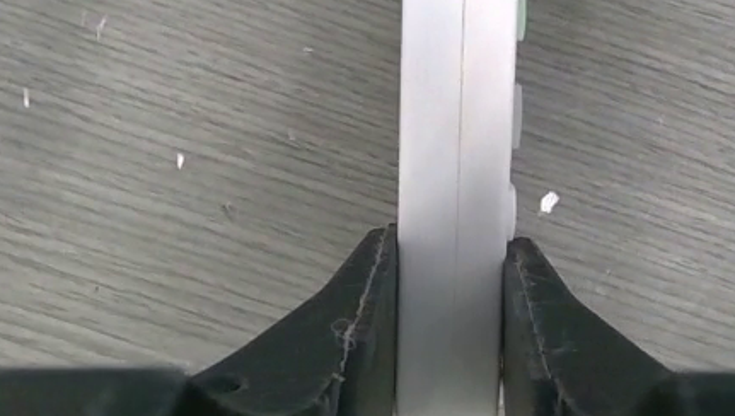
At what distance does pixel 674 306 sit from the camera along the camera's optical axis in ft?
0.53

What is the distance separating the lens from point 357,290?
0.364 ft

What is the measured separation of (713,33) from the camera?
0.15 m

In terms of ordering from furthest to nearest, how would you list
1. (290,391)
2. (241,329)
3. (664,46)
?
1. (241,329)
2. (664,46)
3. (290,391)

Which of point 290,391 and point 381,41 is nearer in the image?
point 290,391

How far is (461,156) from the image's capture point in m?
0.12

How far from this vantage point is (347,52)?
0.16 m

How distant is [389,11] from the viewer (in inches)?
6.08

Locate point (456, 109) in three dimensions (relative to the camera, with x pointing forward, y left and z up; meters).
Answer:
(0.121, -0.015, 0.016)

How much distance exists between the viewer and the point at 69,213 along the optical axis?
0.17 meters

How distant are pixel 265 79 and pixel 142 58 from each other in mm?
26

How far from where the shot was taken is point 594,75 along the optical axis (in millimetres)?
152

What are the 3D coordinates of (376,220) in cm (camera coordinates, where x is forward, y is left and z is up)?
(16.5, -0.2, -0.3)

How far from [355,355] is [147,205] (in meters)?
0.10

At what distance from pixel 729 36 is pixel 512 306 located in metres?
0.08

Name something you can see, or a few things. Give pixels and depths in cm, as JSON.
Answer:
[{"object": "remote control", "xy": [462, 14], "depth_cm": 11.8}]

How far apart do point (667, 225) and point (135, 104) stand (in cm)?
11.9

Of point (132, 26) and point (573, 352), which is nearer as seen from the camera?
point (573, 352)
